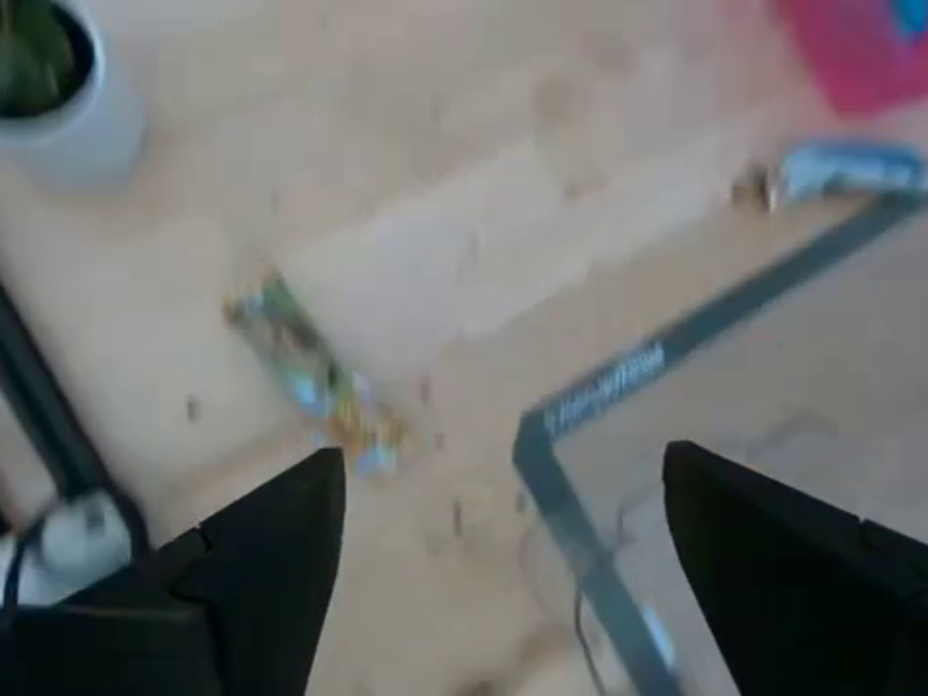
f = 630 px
Suppose the plant near [12, 78] got nudged directly toward the tan-green bar near [310, 377]. Would it move to the right or left in the image?
Answer: right
For someone facing the camera, would it be right to tell them the tan-green bar near [310, 377] is on their right compared to the plant near [12, 78]?
Answer: no
